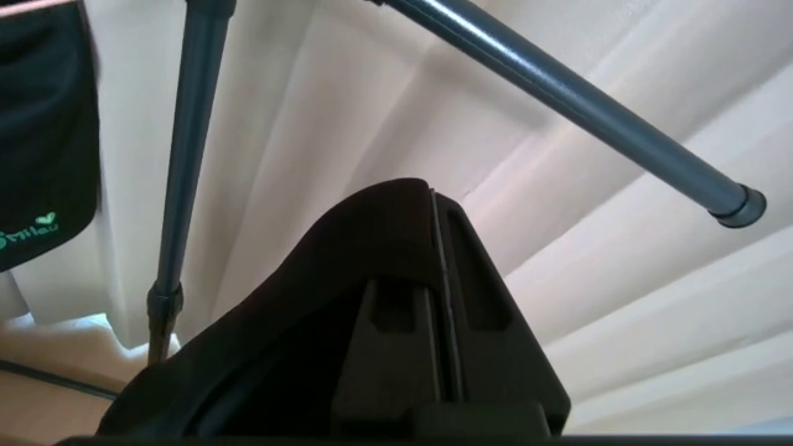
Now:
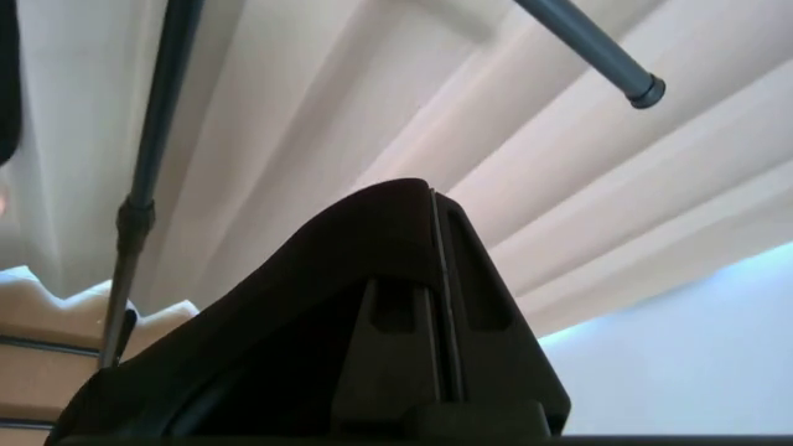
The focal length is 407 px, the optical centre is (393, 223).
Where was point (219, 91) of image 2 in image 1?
[266, 172]
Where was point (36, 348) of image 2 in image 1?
[99, 396]
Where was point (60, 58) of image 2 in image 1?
[132, 142]
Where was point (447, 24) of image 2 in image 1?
[497, 109]
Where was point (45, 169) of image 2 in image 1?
[117, 235]
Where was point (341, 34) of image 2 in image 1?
[388, 118]
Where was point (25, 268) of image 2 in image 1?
[103, 316]
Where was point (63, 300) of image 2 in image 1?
[129, 350]
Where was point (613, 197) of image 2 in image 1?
[708, 298]
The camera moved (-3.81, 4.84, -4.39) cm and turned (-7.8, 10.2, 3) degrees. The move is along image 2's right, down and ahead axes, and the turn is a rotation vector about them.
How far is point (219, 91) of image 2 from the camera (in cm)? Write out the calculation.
In image 1: (266, 172)
Lens distortion: small
Corrected for the turn = (266, 172) rotated by (7.8, -10.2, -3) degrees = (172, 117)
Parallax in x = 172 − 219 = -47 px
Pixels from centre = 172 − 393 = -221 px
Depth = (focal length × move right − pixels from centre × move ahead) ÷ parallax = (407 × (-3.81) − (-221) × (-4.39)) ÷ (-47) = (-1550.67 − 970.19) ÷ (-47) = -2520.86 ÷ (-47) = 53.6 cm
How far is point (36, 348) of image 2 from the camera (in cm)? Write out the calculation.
In image 1: (99, 396)
Lens distortion: small
Corrected for the turn = (99, 396) rotated by (7.8, -10.2, -3) degrees = (2, 374)
Parallax in x = 2 − 36 = -34 px
Pixels from centre = 2 − 393 = -391 px
Depth = (focal length × move right − pixels from centre × move ahead) ÷ parallax = (407 × (-3.81) − (-391) × (-4.39)) ÷ (-34) = (-1550.67 − 1716.49) ÷ (-34) = -3267.16 ÷ (-34) = 96.1 cm
